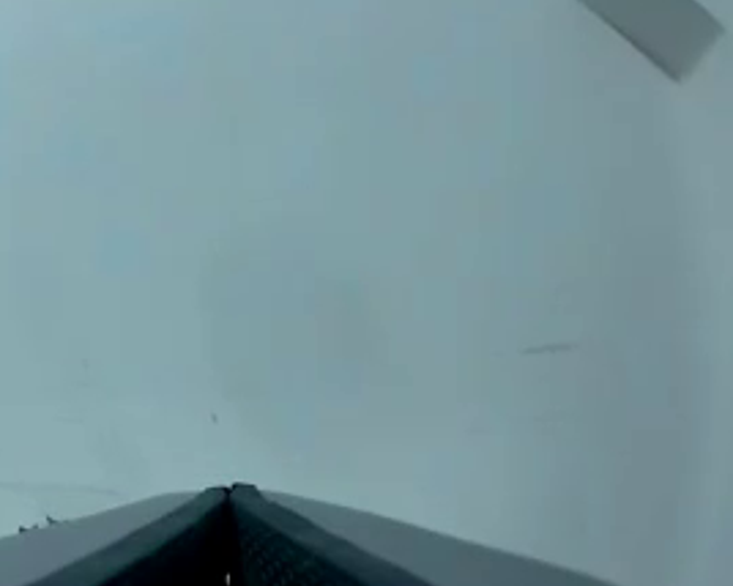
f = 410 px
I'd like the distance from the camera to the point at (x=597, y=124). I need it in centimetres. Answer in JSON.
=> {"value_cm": 59.8}
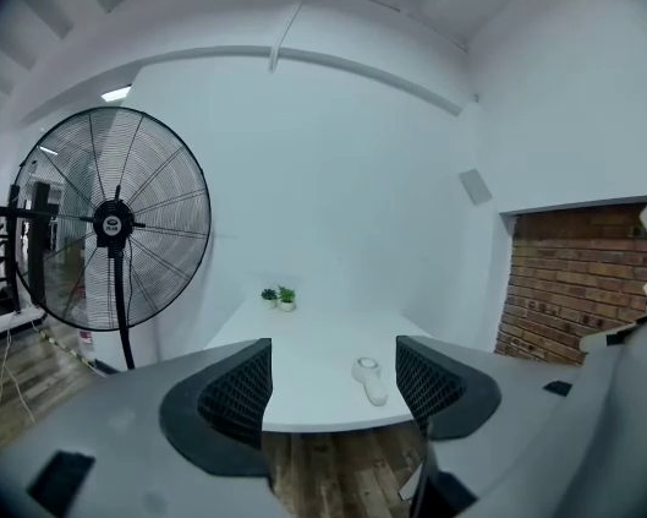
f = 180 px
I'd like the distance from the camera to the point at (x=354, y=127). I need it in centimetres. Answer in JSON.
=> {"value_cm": 77.9}
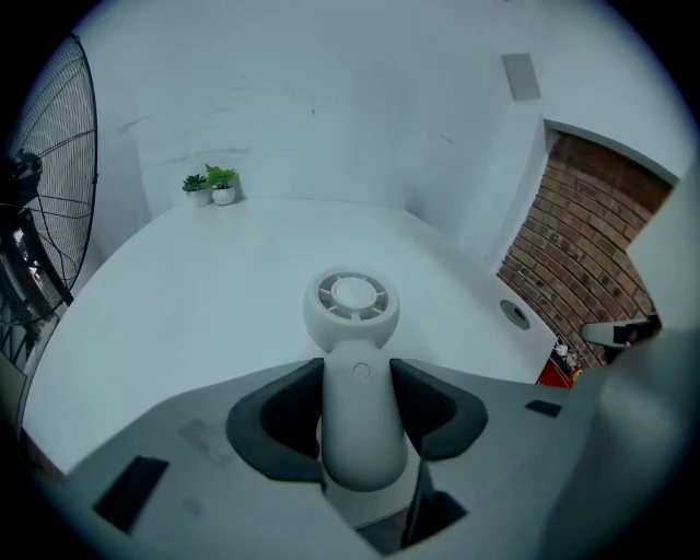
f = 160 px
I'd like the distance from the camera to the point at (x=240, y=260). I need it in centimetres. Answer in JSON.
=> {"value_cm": 18.6}
